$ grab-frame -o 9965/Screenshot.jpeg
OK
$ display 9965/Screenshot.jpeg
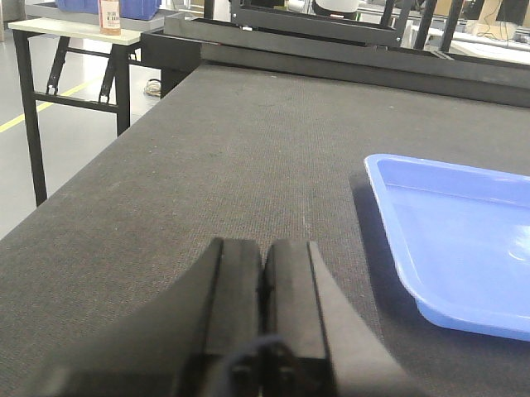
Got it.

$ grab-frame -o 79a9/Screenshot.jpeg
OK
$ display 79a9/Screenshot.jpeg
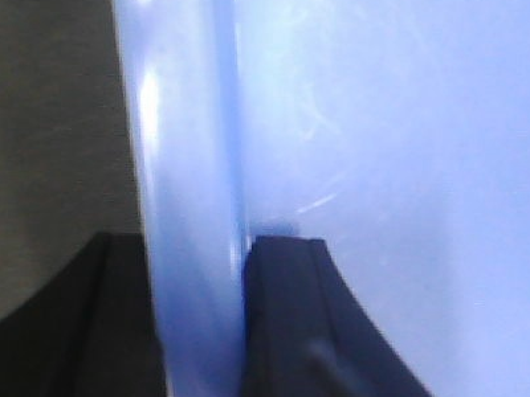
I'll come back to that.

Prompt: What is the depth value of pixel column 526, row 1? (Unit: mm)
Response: around 119 mm

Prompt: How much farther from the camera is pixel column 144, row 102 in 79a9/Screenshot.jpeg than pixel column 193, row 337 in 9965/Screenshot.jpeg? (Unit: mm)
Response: 26 mm

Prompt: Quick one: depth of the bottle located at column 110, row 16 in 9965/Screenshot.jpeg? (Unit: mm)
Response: around 1236 mm

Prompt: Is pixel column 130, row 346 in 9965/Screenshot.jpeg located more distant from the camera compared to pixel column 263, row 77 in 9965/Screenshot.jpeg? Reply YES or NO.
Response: NO

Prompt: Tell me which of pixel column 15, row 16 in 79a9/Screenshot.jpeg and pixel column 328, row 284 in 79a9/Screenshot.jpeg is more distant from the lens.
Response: pixel column 15, row 16 in 79a9/Screenshot.jpeg

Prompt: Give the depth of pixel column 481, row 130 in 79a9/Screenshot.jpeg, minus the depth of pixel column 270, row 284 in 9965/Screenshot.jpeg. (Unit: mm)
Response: 32 mm

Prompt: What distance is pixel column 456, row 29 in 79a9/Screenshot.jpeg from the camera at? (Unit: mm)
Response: around 118 mm

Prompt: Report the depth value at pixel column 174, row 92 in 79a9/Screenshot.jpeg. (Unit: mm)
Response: around 96 mm

